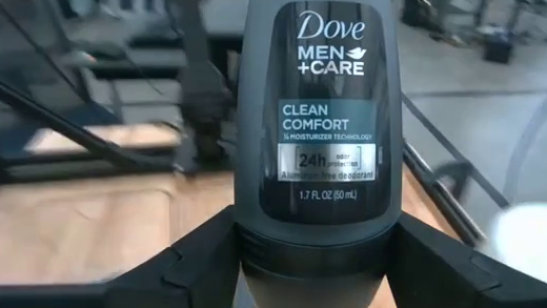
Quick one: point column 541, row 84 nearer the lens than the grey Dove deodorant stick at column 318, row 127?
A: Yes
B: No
B
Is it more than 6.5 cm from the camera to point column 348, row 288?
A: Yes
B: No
A
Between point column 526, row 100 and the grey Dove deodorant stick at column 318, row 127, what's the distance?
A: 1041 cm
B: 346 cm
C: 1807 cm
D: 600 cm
B
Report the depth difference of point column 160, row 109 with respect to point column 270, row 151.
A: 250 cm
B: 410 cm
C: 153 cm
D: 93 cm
A
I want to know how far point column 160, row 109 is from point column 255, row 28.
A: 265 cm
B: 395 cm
A
